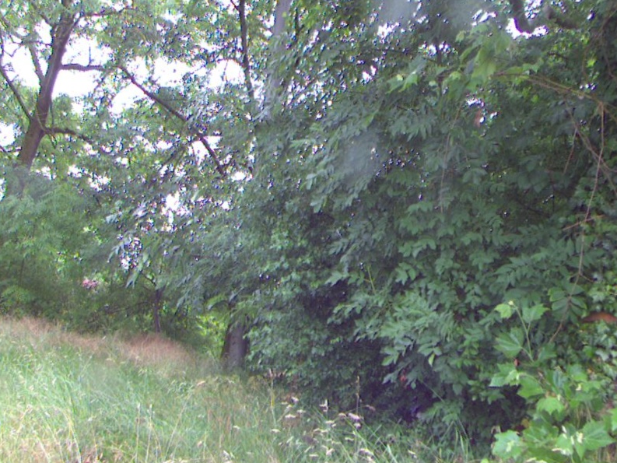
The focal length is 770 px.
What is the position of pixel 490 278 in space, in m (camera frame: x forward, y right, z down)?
(4.57, 1.07, 0.27)

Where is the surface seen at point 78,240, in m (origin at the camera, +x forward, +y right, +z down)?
(13.83, -4.20, 0.15)

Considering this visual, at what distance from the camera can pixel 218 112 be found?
5143 mm

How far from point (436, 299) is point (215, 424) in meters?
2.11

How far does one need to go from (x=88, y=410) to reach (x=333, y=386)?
2.08m

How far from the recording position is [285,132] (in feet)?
16.5

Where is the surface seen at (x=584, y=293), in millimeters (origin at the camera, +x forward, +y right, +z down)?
(4189, 1475, 329)

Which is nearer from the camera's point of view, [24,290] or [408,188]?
[408,188]

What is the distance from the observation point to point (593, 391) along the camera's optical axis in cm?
373

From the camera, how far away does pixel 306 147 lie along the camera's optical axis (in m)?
5.37

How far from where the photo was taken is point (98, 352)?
42.8 ft

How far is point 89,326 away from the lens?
16187mm

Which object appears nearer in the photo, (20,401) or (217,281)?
(20,401)

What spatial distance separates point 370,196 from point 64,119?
12.6 metres

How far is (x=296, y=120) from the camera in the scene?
505 cm

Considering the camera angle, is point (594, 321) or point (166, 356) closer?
point (594, 321)

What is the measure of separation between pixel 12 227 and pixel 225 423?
927cm

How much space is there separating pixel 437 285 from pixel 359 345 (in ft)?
4.74

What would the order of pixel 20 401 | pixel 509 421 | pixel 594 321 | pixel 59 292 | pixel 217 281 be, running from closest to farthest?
pixel 594 321 < pixel 509 421 < pixel 20 401 < pixel 217 281 < pixel 59 292

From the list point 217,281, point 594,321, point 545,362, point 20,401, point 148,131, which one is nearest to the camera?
point 545,362

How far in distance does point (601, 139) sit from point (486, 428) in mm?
1767

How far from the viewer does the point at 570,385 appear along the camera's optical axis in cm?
402

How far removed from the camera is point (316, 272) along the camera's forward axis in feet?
17.9
